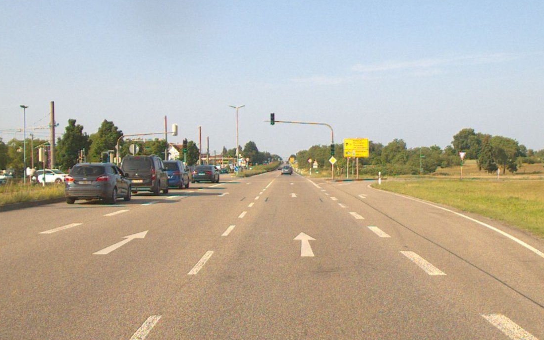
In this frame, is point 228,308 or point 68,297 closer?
point 228,308

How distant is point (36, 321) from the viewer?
25.3ft

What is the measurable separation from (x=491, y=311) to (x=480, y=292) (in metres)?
1.25

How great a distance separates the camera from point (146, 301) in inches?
344

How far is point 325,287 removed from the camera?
9.87 m

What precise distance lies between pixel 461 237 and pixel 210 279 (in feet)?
25.7

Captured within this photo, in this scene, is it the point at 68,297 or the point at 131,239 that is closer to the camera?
the point at 68,297

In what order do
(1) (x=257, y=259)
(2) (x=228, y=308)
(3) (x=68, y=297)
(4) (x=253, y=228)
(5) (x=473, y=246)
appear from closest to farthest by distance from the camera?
(2) (x=228, y=308) → (3) (x=68, y=297) → (1) (x=257, y=259) → (5) (x=473, y=246) → (4) (x=253, y=228)

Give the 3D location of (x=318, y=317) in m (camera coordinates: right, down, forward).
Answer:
(0.46, 1.39, 7.95)

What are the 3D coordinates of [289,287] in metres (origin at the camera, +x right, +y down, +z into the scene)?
(0.21, 1.38, 9.82)

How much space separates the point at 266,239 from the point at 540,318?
861cm

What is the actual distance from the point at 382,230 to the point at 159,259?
23.6ft

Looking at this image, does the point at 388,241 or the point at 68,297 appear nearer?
the point at 68,297

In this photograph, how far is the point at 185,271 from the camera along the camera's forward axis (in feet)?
37.0

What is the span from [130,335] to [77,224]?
499 inches

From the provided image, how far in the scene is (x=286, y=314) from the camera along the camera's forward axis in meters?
8.17

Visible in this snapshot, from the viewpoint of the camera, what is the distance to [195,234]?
1719 centimetres

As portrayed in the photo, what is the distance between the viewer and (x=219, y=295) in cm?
927

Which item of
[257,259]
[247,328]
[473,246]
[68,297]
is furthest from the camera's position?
[473,246]

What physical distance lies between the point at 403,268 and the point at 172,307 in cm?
436

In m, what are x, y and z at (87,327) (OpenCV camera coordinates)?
(-1.71, 1.39, 7.52)

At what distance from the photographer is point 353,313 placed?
8.14 m

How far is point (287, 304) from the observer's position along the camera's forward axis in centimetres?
861
